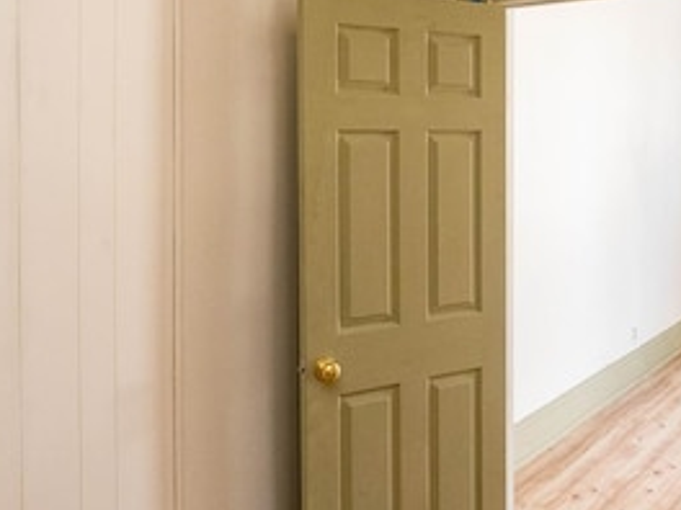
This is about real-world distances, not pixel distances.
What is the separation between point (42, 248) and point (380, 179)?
3.12 ft

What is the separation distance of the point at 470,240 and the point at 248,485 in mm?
1021

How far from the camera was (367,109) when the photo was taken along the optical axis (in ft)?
7.02

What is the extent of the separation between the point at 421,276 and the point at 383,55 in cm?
69

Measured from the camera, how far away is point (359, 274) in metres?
2.20

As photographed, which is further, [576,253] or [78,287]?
[576,253]

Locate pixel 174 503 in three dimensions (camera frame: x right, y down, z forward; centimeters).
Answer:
(-45, 67, 210)

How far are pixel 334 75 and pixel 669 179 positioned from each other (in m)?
4.01

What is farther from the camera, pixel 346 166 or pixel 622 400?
pixel 622 400

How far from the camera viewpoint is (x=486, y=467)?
98.6 inches

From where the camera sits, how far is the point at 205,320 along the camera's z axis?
6.99 feet

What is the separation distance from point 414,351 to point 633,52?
10.7 ft

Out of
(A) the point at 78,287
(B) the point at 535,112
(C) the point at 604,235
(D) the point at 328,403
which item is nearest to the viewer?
(A) the point at 78,287

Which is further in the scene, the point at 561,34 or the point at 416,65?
the point at 561,34

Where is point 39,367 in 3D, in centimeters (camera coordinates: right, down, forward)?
(-69, 25, 177)

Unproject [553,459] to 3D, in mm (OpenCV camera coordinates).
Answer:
(1071, 1010, 3702)

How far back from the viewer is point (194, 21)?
6.55 ft

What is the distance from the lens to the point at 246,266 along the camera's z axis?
2223 millimetres

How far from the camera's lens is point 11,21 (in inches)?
64.5

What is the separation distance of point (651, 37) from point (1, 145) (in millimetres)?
4483

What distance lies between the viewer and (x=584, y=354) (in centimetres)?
411

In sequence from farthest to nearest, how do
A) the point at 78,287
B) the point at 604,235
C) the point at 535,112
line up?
the point at 604,235
the point at 535,112
the point at 78,287

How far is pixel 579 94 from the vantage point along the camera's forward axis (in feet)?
13.1
